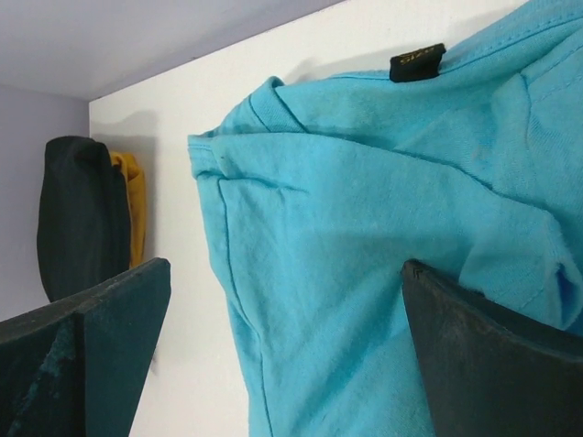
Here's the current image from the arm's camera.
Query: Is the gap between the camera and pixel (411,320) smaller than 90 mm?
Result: no
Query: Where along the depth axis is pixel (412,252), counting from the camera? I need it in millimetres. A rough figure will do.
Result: 141
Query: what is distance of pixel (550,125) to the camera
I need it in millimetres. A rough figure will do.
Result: 108
